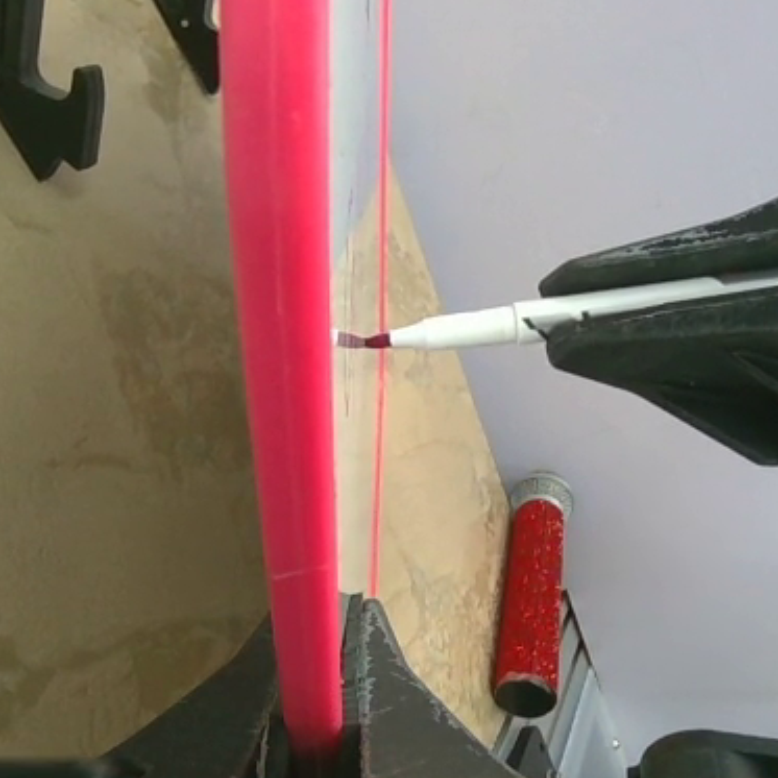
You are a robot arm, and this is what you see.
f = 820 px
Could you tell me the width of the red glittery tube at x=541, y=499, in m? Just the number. 0.039
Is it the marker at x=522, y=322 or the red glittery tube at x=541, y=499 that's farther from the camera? red glittery tube
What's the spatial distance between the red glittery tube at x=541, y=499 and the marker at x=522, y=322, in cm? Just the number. 47.0
